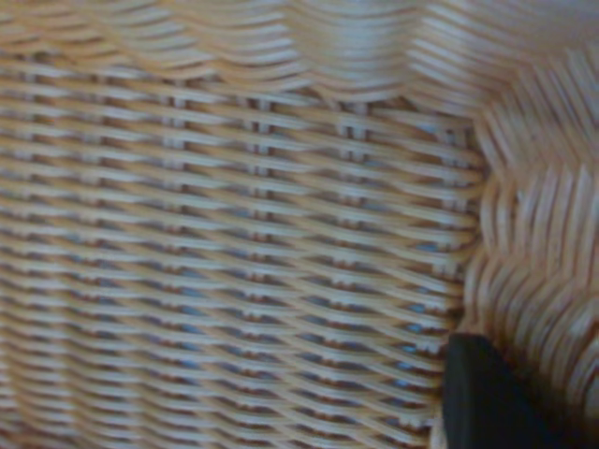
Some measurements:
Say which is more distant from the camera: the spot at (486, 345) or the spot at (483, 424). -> The spot at (486, 345) lies farther out.
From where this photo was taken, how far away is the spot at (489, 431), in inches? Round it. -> 3 in from the camera.
